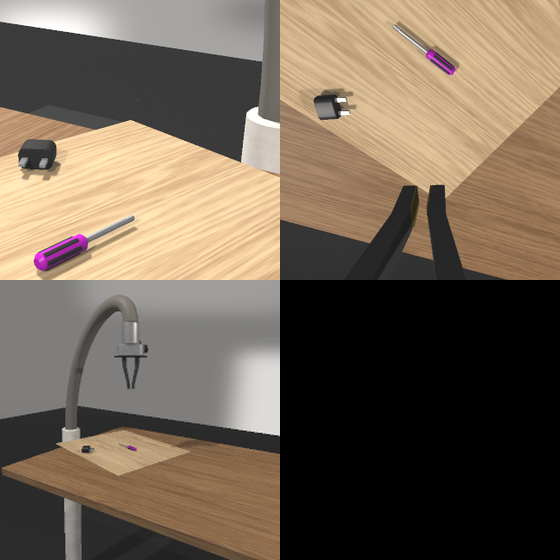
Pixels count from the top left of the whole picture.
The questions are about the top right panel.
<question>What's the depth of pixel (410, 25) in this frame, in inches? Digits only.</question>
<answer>15.2</answer>
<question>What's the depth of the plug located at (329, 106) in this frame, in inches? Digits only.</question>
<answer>16.9</answer>
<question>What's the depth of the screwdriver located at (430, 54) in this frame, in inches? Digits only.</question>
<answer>15.2</answer>
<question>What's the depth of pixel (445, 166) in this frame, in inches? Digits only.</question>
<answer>19.2</answer>
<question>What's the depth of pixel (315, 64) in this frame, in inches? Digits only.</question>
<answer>16.9</answer>
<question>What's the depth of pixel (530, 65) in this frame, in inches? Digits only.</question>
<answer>15.3</answer>
